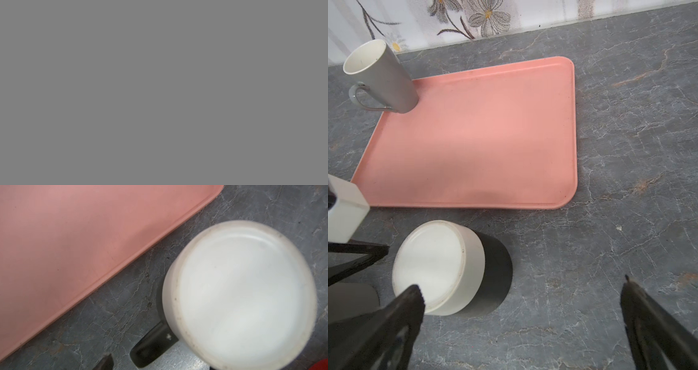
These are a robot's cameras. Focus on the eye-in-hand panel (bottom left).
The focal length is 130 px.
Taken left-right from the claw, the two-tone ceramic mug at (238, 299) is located 3.8 centimeters right.
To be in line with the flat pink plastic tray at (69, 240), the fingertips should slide 11.2 centimeters left.
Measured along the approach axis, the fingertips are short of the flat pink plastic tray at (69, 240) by 11.1 centimeters.
